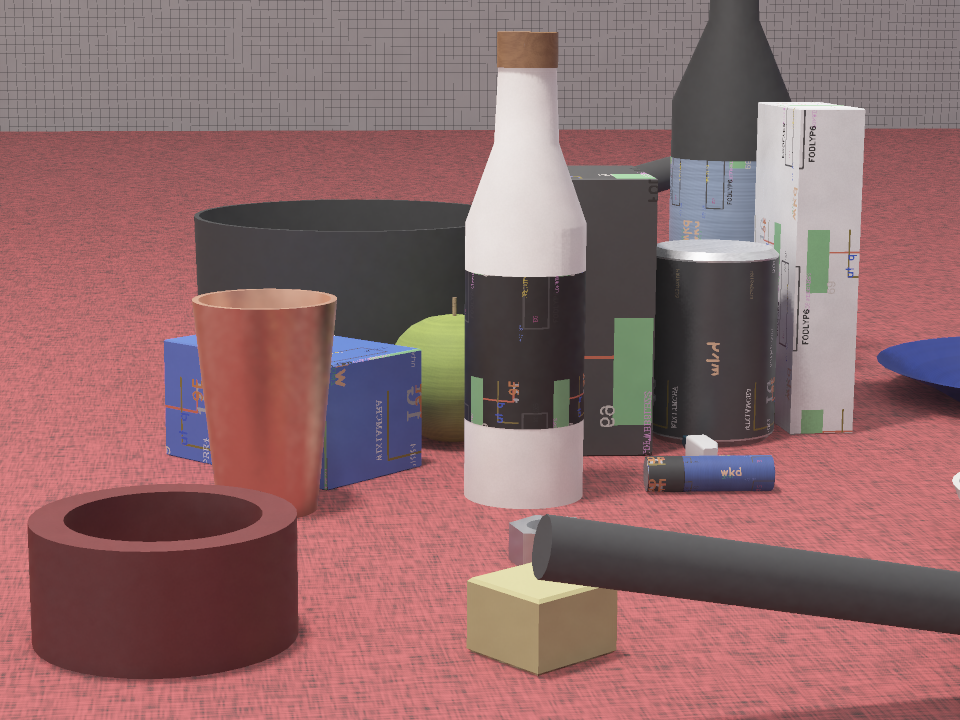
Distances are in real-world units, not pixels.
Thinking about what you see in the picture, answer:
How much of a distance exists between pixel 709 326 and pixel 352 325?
0.689ft

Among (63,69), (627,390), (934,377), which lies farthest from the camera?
(63,69)

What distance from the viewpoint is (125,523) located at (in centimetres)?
77.8

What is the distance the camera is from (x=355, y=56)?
4022 mm

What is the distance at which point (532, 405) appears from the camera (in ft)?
3.082

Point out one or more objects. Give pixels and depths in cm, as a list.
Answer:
- box (812, 255): 110.3 cm
- plug (699, 445): 103.8 cm

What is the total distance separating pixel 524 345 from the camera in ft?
3.065

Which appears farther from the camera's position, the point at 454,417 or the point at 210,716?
the point at 454,417

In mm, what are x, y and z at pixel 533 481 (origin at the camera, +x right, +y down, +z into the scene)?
(26, 60, 946)

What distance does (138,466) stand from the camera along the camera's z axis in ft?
3.390

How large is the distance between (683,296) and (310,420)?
0.256 m

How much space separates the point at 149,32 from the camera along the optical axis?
395.1 cm

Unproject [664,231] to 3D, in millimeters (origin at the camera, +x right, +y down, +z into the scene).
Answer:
(208, -145, 2178)

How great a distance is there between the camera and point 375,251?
1.122 metres

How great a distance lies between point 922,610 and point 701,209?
1.905 feet

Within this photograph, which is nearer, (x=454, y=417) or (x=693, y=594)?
(x=693, y=594)

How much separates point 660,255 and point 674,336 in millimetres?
46

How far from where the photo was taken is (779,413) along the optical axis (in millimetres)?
1140
